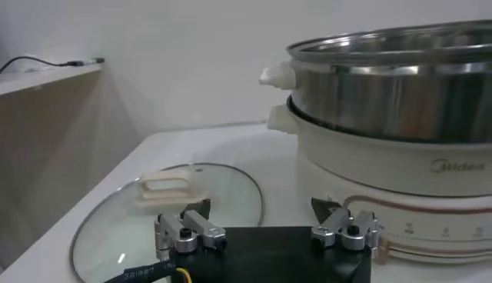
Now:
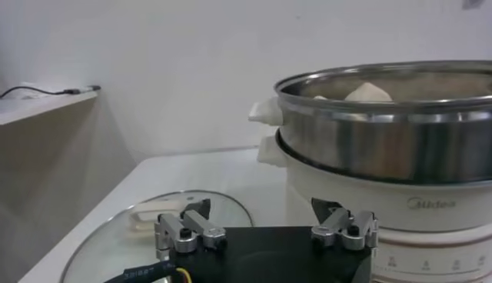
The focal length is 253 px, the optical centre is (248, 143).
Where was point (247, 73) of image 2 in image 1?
[255, 43]
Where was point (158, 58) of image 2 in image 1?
[162, 28]
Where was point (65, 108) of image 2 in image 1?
[69, 79]
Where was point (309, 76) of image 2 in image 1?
[324, 41]
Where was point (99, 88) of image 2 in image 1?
[103, 61]
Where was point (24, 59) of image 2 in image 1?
[25, 30]
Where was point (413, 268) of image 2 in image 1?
[431, 235]
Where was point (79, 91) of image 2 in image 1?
[83, 64]
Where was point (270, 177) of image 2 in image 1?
[278, 150]
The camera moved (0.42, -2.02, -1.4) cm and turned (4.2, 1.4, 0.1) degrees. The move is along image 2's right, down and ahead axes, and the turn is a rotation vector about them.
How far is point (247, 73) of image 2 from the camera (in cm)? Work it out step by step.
In image 1: (255, 43)
Lens distortion: small
With the camera's turn undone = (255, 43) rotated by (-4.2, -1.4, -0.1) degrees = (249, 64)
Shift in y = 64 − 73 = -9 px, too small to triangulate
Depth by eye ≈ 65.5 cm
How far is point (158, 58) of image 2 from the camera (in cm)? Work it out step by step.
In image 1: (162, 28)
Lens distortion: small
With the camera's turn undone = (162, 28) rotated by (-4.2, -1.4, -0.1) degrees = (158, 49)
Shift in y = 49 − 58 = -9 px, too small to triangulate
Depth by eye ≈ 65.0 cm
